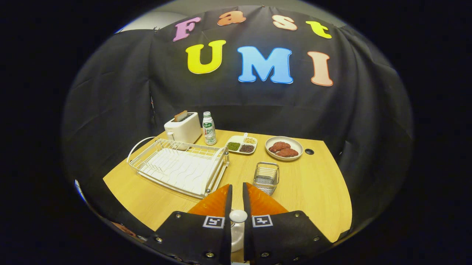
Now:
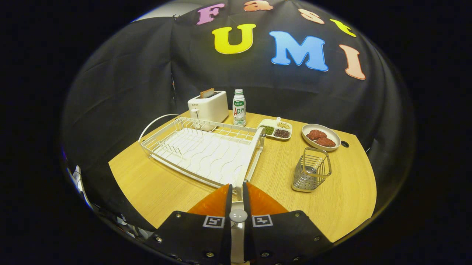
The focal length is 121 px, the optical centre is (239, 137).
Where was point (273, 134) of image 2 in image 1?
[238, 150]
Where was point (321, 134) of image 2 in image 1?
[285, 145]
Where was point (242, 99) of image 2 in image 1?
[210, 121]
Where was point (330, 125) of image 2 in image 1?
[296, 135]
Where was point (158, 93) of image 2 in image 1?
[139, 112]
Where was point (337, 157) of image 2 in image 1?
[299, 165]
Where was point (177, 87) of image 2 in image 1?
[155, 106]
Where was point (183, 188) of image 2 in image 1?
[167, 197]
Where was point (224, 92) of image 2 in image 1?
[196, 114]
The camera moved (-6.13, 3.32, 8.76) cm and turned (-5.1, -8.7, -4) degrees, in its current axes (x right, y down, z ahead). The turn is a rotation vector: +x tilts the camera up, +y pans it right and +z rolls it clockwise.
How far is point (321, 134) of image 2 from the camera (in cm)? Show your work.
Match in image 1: (285, 145)
Lens distortion: too large to triangulate
Estimated depth ≈ 47.7 cm
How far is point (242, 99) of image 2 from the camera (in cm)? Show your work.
Match in image 1: (210, 121)
Lens distortion: too large to triangulate
Estimated depth ≈ 49.8 cm
